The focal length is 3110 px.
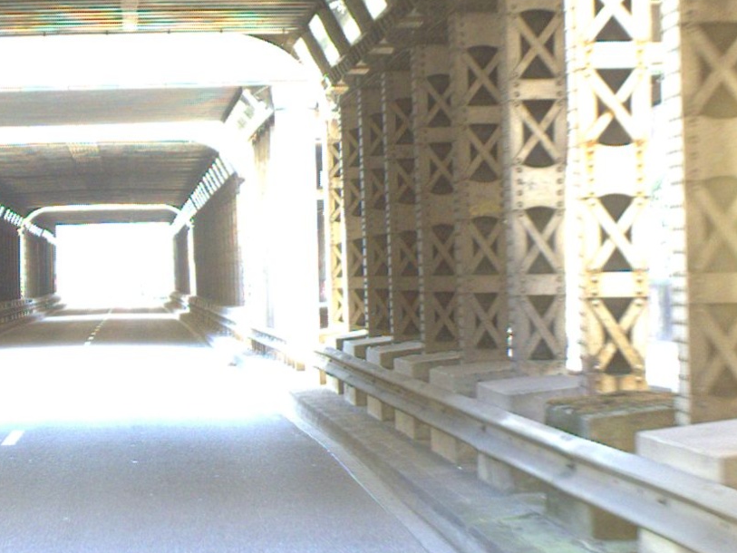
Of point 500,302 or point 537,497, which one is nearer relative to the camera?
point 537,497

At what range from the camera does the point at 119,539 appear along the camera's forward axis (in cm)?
1807

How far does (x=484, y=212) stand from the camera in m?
27.8

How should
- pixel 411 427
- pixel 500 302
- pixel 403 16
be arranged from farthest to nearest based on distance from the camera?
pixel 403 16, pixel 411 427, pixel 500 302

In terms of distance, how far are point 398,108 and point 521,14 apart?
10045mm

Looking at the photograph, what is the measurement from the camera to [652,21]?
701 inches

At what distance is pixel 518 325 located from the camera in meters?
24.4

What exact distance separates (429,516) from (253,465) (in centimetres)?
462

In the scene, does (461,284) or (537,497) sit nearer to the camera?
(537,497)

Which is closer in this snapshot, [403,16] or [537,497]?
[537,497]

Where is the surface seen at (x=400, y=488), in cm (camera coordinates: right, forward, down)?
(23, 2195, 148)

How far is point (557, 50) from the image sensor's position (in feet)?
69.2

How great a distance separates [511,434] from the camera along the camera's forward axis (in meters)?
19.8

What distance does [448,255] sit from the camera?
102ft

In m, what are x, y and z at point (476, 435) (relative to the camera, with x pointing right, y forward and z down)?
(0.77, 22.38, 1.14)

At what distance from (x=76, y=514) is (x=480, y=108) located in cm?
605

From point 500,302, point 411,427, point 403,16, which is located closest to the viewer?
point 500,302

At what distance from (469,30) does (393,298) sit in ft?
34.6

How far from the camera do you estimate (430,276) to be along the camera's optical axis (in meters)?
31.1

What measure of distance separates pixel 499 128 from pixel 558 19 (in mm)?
3276

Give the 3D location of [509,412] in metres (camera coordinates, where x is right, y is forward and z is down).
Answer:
(0.88, 19.52, 0.85)

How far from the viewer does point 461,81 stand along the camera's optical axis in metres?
27.8

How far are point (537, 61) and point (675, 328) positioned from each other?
3.63m
